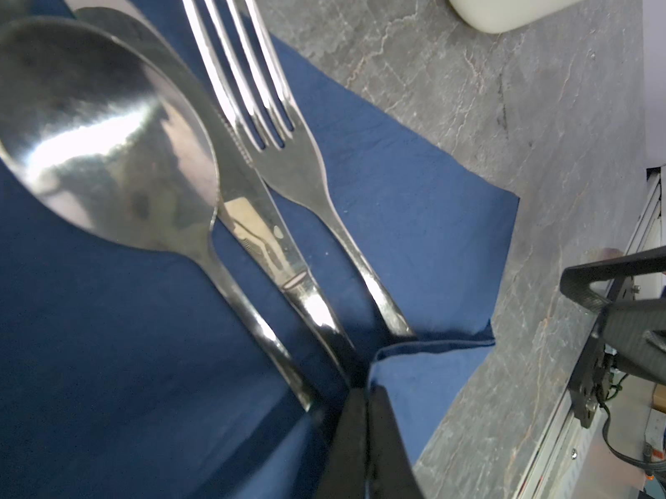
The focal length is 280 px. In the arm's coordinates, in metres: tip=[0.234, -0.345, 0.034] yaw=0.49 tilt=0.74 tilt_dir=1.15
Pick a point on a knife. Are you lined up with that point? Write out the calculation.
Knife: at (249, 215)
Spot straight below the gripper: (333, 385)
Offset right in the image ≈ -0.030 m
Offset up in the image ≈ 0.060 m
Image right, in the arm's axes = (cos(yaw), sin(yaw)) = (cos(0.49), sin(0.49)) = (0.882, 0.471)
Image up, in the arm's axes = (-sin(yaw), cos(yaw)) = (-0.471, 0.882)
Move = offset right × image right + offset up × image up = -0.030 × (0.882, 0.471) + 0.060 × (-0.471, 0.882) = (-0.055, 0.039) m
Goal = tip + move = (0.234, -0.345) + (-0.055, 0.039) = (0.179, -0.306) m
Distance to move = √((-0.055)² + 0.039²) = 0.067 m
Lined up (within 0.02 m)? 0.067 ≥ 0.02, so no
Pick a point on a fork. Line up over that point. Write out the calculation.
Fork: at (288, 161)
Spot straight below the gripper: (333, 385)
Offset right in the image ≈ -0.018 m
Offset up in the image ≈ 0.077 m
Image right, in the arm's axes = (cos(yaw), sin(yaw)) = (cos(0.49), sin(0.49)) = (0.882, 0.471)
Image up, in the arm's axes = (-sin(yaw), cos(yaw)) = (-0.471, 0.882)
Move = offset right × image right + offset up × image up = -0.018 × (0.882, 0.471) + 0.077 × (-0.471, 0.882) = (-0.052, 0.059) m
Goal = tip + move = (0.234, -0.345) + (-0.052, 0.059) = (0.182, -0.286) m
Distance to move = √((-0.052)² + 0.059²) = 0.079 m
Lined up to begin with (within 0.02 m)? 0.079 ≥ 0.02, so no
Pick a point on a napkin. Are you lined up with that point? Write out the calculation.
Napkin: at (122, 392)
Spot straight below the gripper: (333, 385)
Offset right in the image ≈ -0.062 m
Offset up in the image ≈ 0.017 m, ignoring height (the point only appears below the landing spot because of the viewpoint)
Image right, in the arm's axes = (cos(yaw), sin(yaw)) = (cos(0.49), sin(0.49)) = (0.882, 0.471)
Image up, in the arm's axes = (-sin(yaw), cos(yaw)) = (-0.471, 0.882)
Move = offset right × image right + offset up × image up = -0.062 × (0.882, 0.471) + 0.017 × (-0.471, 0.882) = (-0.063, -0.014) m
Goal = tip + move = (0.234, -0.345) + (-0.063, -0.014) = (0.171, -0.359) m
Distance to move = √((-0.063)² + (-0.014)²) = 0.065 m
Lined up (within 0.02 m)? 0.065 ≥ 0.02, so no
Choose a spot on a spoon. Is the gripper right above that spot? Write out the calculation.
Spoon: at (94, 130)
Spot straight below the gripper: (333, 385)
Offset right in the image ≈ -0.063 m
Offset up in the image ≈ 0.075 m
Image right, in the arm's axes = (cos(yaw), sin(yaw)) = (cos(0.49), sin(0.49)) = (0.882, 0.471)
Image up, in the arm's axes = (-sin(yaw), cos(yaw)) = (-0.471, 0.882)
Move = offset right × image right + offset up × image up = -0.063 × (0.882, 0.471) + 0.075 × (-0.471, 0.882) = (-0.091, 0.036) m
Goal = tip + move = (0.234, -0.345) + (-0.091, 0.036) = (0.143, -0.309) m
Distance to move = √((-0.091)² + 0.036²) = 0.098 m
Lined up (within 0.02 m)? 0.098 ≥ 0.02, so no
